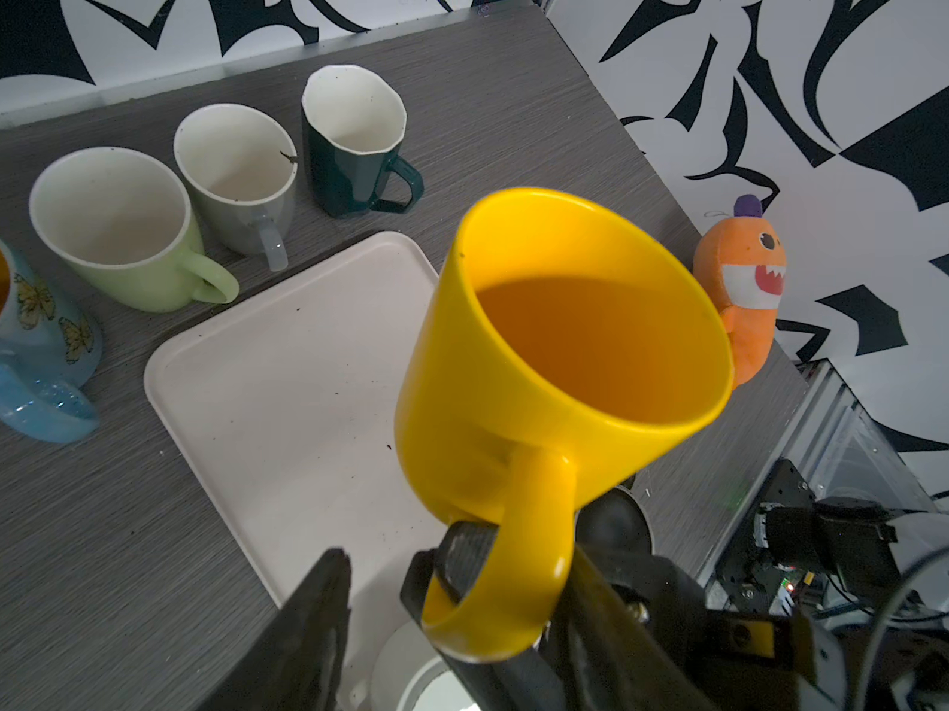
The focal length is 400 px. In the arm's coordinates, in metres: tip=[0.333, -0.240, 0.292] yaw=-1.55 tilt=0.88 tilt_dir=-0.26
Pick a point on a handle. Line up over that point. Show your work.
Handle: pixel (520, 577)
Where the gripper would land: (445, 575)
Error right in the picture ≈ 0.006 m
Error up in the picture ≈ 0.003 m
Picture right, in the arm's axes = (cos(yaw), sin(yaw)) = (cos(-1.55), sin(-1.55)) = (0.021, -1.000)
Picture up, in the arm's axes = (-sin(yaw), cos(yaw)) = (1.000, 0.021)
Move = error right × picture right + error up × picture up = 0.006 × (0.021, -1.000) + 0.003 × (1.000, 0.021) = (0.003, -0.006) m
Goal = tip + move = (0.333, -0.240) + (0.003, -0.006) = (0.336, -0.246) m
Distance to move = √(0.003² + (-0.006)²) = 0.007 m
Lined up before moving (within 0.02 m)? 0.007 < 0.02, so yes
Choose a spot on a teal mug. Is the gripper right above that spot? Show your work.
Teal mug: pixel (352, 108)
Where the gripper would land: (445, 575)
Error right in the picture ≈ -0.028 m
Error up in the picture ≈ 0.328 m
Picture right, in the arm's axes = (cos(yaw), sin(yaw)) = (cos(-1.55), sin(-1.55)) = (0.021, -1.000)
Picture up, in the arm's axes = (-sin(yaw), cos(yaw)) = (1.000, 0.021)
Move = error right × picture right + error up × picture up = -0.028 × (0.021, -1.000) + 0.328 × (1.000, 0.021) = (0.327, 0.035) m
Goal = tip + move = (0.333, -0.240) + (0.327, 0.035) = (0.660, -0.205) m
Distance to move = √(0.327² + 0.035²) = 0.329 m
Lined up (within 0.02 m)? 0.329 ≥ 0.02, so no
